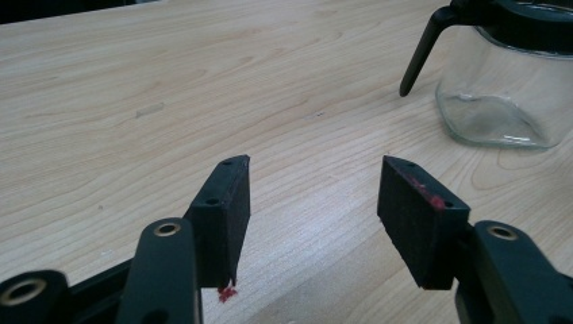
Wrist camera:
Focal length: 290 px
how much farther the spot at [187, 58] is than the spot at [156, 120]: 7.3 cm
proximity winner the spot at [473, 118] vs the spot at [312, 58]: the spot at [473, 118]
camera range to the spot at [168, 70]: 27.0 cm
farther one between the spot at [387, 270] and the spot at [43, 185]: the spot at [43, 185]
